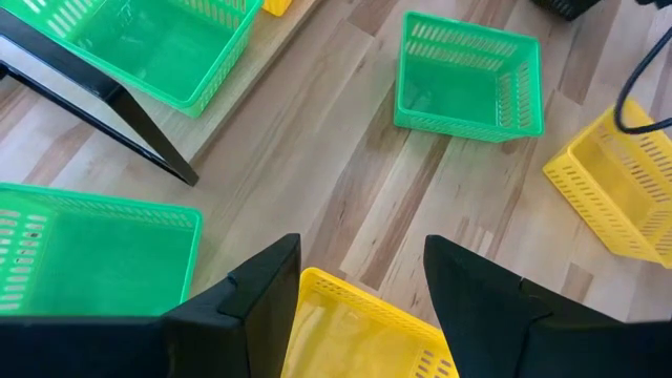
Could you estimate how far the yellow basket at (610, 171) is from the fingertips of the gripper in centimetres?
43.5 cm.
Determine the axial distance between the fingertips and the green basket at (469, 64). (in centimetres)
32.4 cm.
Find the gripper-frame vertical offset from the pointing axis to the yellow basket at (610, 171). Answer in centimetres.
Down 6.0 cm.
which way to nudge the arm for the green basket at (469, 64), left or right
Right.
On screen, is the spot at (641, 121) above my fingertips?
Yes.
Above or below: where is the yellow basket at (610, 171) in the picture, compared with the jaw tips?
Above.
